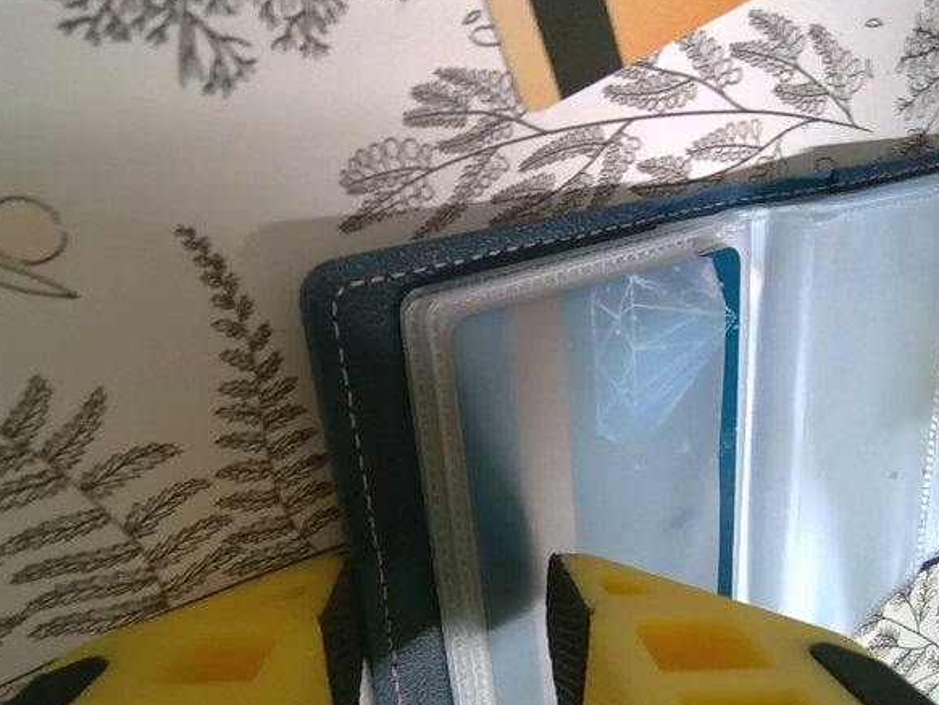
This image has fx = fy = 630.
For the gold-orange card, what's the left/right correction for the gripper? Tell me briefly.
That's 17 mm to the right.

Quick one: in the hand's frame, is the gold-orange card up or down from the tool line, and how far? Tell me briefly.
Moving 75 mm up aligns it.

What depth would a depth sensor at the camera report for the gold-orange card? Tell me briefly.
That's 90 mm.

